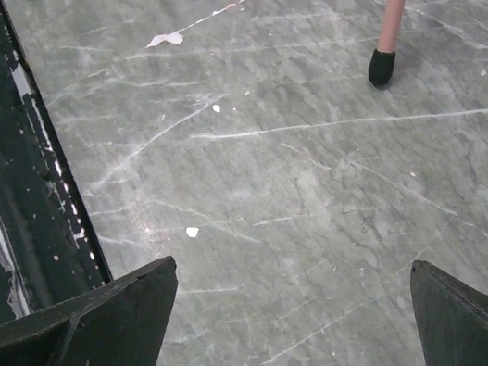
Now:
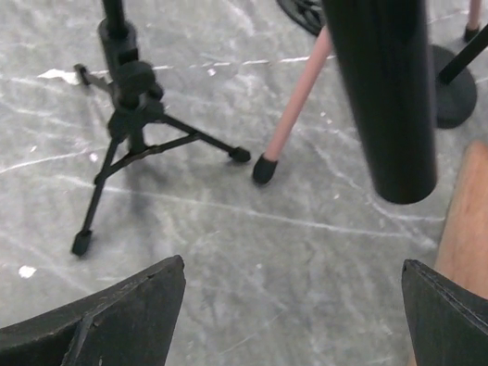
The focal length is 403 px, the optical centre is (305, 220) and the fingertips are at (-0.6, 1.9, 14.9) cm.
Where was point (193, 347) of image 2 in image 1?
[366, 272]
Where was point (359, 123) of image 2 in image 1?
out of view
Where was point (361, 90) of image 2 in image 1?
out of view
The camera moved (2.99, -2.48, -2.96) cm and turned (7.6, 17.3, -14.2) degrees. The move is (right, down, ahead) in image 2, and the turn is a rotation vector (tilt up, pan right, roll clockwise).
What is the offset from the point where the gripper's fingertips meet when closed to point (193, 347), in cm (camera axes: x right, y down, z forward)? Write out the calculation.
In image 1: (366, 272)
Lens distortion: small
With the camera's turn undone = (366, 272) rotated by (-7.6, -17.3, 14.2) degrees = (222, 326)
Shift in x = 222 − 193 = 29 px
Pixels from centre = 222 − 305 = -83 px
Depth = (focal length × move right − pixels from centre × move ahead) / shift = (403 × 2.99 − (-83) × (-2.96)) / 29 = (1204.97 − 245.68) / 29 = 959.29 / 29 = 33.1 cm
Right of the camera = (x − centre x) × depth / focal length = (193 − 305) × 33.1 / 403 = -9.2 cm
Down from the camera = (y − centre y) × depth / focal length = (347 − 220) × 33.1 / 403 = 10.4 cm
From the fingertips = (right, down, depth) − fingertips = (-9.2, 10.4, 33.1) − (-0.6, 1.9, 14.9) = (-8.6, 8.5, 18.2) cm
Between the fingers? no
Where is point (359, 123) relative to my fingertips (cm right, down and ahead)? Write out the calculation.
In image 1: out of view, so can't triangulate
Depth by eye ≈ 17.0 cm
Right of the camera = (x − centre x) × depth / focal length = (359 − 305) × 17.0 / 403 = 2.3 cm
Down from the camera = (y − centre y) × depth / focal length = (123 − 220) × 17.0 / 403 = -4.1 cm
From the fingertips = (right, down, depth) − fingertips = (2.3, -4.1, 17.0) − (-0.6, 1.9, 14.9) = (2.9, -6.0, 2.1) cm
Between the fingers? no
